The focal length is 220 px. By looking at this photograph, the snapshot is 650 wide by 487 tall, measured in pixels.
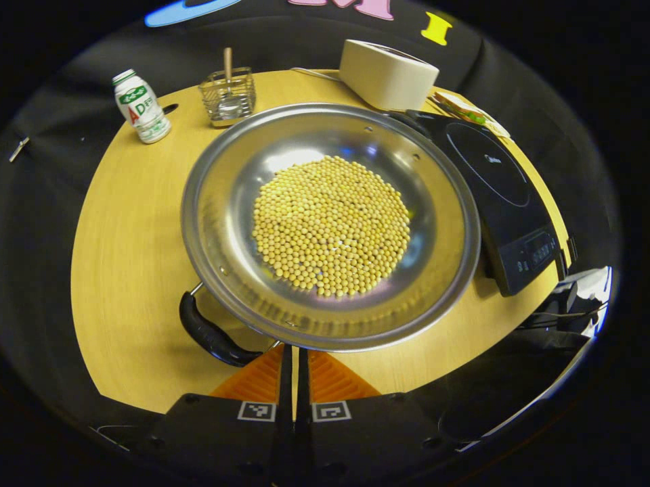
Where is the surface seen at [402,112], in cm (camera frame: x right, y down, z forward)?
(17.0, -30.0, 34.6)

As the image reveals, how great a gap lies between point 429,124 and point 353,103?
178 mm

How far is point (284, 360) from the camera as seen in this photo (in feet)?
0.353

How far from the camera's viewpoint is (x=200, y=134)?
0.284 meters

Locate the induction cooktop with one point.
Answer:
[498, 196]

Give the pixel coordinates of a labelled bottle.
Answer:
(139,108)

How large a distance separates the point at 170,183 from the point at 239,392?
306 mm

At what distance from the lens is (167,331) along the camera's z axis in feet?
0.569

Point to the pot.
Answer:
(329, 223)

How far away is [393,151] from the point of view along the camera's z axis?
0.209 metres

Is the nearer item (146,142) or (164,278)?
(164,278)

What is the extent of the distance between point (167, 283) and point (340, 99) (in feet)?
1.612

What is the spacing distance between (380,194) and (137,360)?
360mm

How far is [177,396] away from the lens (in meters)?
0.143

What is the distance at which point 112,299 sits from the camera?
16.7 cm

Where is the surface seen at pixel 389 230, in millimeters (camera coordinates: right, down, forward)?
(63, -15, 204)

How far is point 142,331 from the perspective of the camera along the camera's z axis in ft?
0.541

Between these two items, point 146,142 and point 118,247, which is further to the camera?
point 146,142

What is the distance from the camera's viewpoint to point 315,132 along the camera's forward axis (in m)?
0.199

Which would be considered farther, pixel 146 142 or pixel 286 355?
pixel 146 142

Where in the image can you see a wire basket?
(227, 101)
